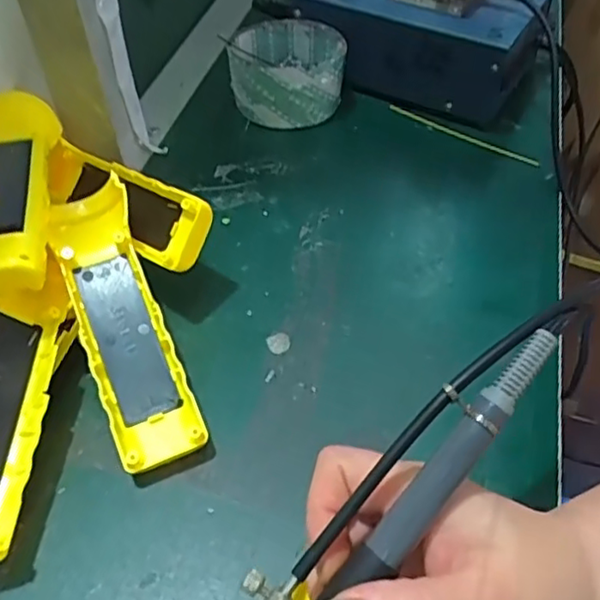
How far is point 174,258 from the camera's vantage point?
0.350 m

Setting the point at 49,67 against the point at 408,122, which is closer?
the point at 49,67

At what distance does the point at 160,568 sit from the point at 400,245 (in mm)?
247

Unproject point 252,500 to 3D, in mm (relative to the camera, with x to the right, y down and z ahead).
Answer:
(-23, 97, 312)

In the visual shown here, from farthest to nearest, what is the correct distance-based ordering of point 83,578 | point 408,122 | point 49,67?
point 408,122, point 49,67, point 83,578

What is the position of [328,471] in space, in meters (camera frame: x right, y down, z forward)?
(0.010, 0.063, 0.234)

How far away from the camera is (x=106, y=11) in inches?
15.68

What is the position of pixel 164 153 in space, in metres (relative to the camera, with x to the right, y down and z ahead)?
(-0.103, -0.112, 0.488)

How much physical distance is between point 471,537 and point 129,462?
0.537 ft

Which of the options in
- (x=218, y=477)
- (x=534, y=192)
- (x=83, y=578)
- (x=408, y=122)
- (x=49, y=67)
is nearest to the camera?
(x=83, y=578)

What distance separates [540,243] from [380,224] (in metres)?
0.111

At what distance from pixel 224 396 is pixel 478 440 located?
168mm

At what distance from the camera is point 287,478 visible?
31.8cm

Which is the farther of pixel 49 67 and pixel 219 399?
pixel 49 67

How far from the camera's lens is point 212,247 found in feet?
1.392

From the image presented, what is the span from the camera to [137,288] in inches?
13.81

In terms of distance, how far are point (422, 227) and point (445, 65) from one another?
0.497 ft

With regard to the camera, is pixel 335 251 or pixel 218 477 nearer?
pixel 218 477

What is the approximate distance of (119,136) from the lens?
1.486 feet

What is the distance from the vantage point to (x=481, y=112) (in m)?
0.509

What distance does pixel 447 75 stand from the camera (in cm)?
50.8

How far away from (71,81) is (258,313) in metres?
0.195

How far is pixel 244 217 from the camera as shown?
1.467 feet
